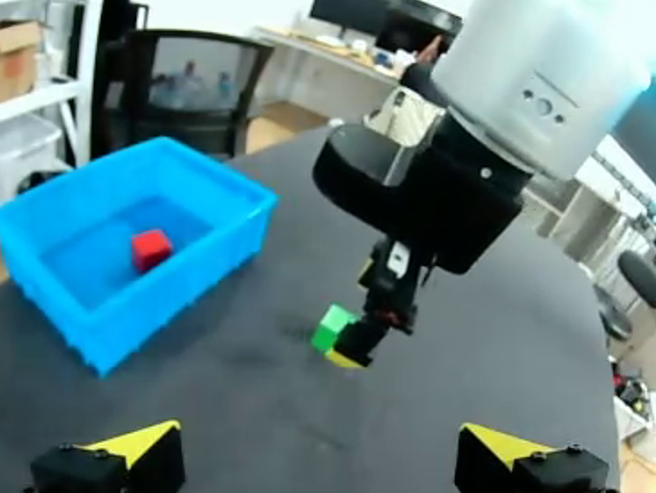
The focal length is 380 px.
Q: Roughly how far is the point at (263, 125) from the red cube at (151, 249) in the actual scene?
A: 8.4 feet.
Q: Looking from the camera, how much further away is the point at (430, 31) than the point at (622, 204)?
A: 1.3 feet.
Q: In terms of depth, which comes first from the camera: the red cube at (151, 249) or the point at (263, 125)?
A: The red cube at (151, 249).
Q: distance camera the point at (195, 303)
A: 1.1 feet.
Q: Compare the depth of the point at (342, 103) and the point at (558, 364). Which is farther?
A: The point at (342, 103).
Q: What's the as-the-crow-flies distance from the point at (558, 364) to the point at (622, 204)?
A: 8.3 feet.
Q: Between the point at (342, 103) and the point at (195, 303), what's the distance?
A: 10.2 feet.
